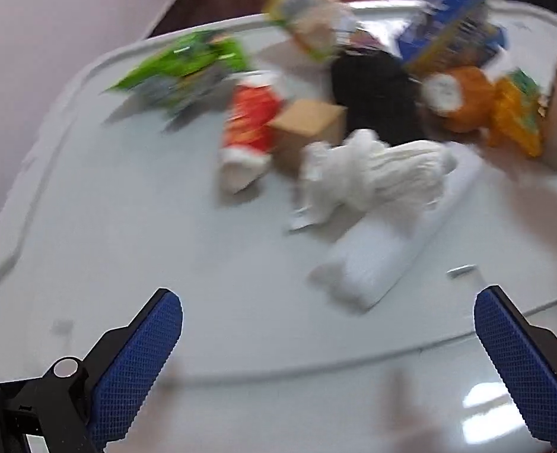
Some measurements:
point column 460, row 152 z-depth ... 202 millimetres
farther object (point column 261, row 268 | point column 465, row 442) ... point column 261, row 268
point column 508, row 17 observed depth ... 341 millimetres
point column 267, row 38 depth estimate ... 353 millimetres
point column 417, row 423 observed depth ... 129 millimetres
measured distance point column 476, row 44 to point column 508, row 17 ... 225 millimetres
line length point column 417, row 423 to point column 465, row 442 ... 23 millimetres
